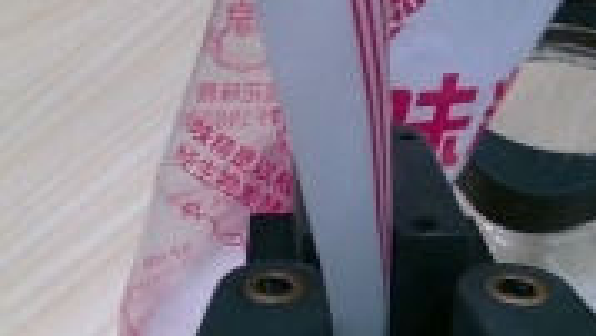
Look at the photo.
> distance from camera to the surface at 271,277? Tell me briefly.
I'd estimate 8.0 cm.
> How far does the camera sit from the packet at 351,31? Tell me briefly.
Close to 6.3 cm.
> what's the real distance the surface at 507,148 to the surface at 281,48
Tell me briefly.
Close to 13.0 cm.
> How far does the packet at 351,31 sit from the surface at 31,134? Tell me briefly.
Roughly 29.5 cm.
